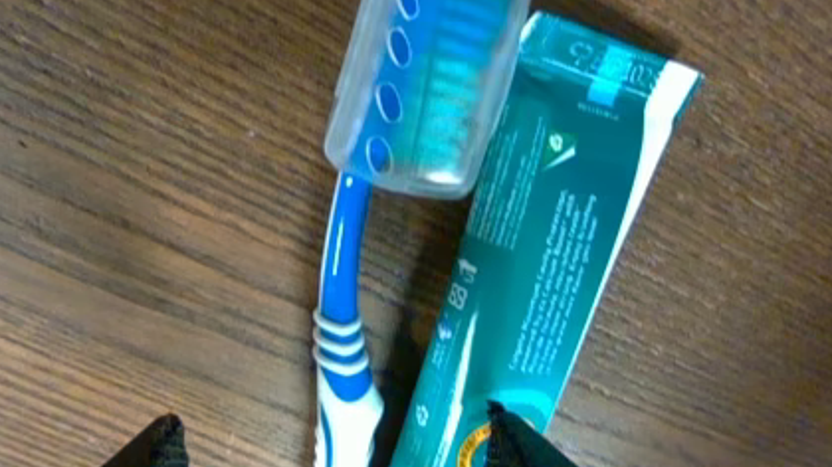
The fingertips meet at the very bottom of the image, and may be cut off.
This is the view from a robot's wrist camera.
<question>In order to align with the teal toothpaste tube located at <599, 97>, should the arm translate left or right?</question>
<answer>right</answer>
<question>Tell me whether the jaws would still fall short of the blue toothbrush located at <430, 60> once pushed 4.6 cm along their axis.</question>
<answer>no</answer>
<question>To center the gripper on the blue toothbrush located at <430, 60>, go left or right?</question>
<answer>right</answer>
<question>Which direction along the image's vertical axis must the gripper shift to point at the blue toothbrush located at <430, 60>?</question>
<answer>up</answer>
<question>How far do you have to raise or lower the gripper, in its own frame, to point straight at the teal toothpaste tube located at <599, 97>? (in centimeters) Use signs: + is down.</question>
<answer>-5</answer>
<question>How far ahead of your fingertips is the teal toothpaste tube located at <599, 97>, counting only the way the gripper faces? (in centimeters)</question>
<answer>3</answer>
